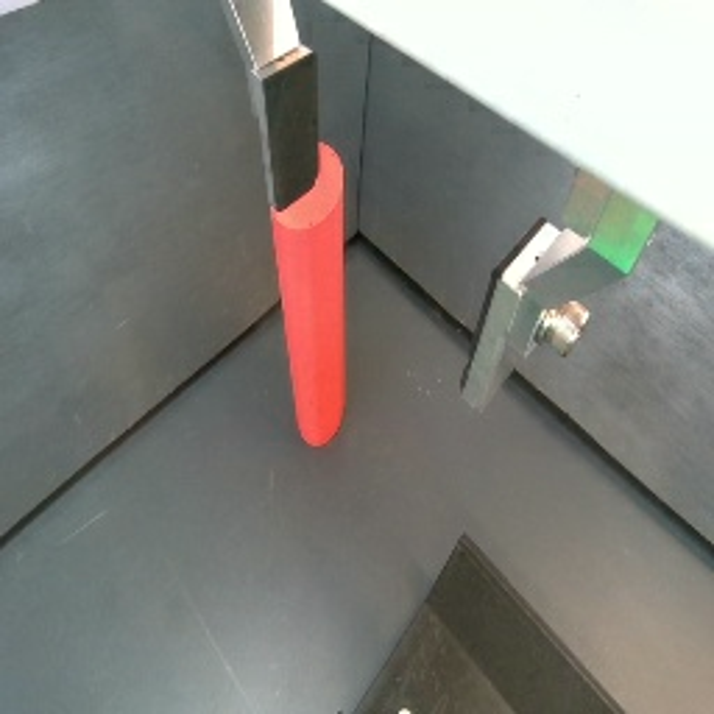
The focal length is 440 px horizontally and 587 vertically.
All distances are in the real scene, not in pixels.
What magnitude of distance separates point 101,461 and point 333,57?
315mm

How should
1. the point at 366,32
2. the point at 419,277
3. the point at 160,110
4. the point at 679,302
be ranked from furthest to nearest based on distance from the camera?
the point at 366,32 > the point at 419,277 > the point at 160,110 > the point at 679,302

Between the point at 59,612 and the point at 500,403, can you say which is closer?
the point at 59,612

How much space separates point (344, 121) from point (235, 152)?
0.108 m

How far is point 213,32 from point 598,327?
1.089 feet

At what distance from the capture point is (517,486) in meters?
0.302

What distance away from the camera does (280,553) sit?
281mm

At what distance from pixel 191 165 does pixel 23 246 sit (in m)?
0.117

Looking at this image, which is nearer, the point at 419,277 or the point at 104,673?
the point at 104,673

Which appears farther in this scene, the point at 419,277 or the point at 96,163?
the point at 419,277

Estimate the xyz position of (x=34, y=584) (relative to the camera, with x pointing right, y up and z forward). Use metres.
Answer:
(-0.197, -0.105, 0.271)

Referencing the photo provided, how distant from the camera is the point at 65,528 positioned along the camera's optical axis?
11.31 inches

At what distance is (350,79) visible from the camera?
399 mm

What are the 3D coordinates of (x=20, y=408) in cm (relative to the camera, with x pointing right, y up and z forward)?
(-21.2, -2.4, 27.9)

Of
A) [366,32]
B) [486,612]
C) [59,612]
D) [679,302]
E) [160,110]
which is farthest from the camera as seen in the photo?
[366,32]

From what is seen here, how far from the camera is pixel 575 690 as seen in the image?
8.57 inches

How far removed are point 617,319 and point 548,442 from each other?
0.080 m

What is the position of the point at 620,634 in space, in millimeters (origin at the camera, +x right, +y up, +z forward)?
(162, -123, 258)

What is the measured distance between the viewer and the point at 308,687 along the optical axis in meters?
0.246

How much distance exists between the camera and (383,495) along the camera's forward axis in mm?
299

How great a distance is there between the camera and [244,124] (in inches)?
13.78

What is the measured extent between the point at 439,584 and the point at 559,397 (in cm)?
14.2

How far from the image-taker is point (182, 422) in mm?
325
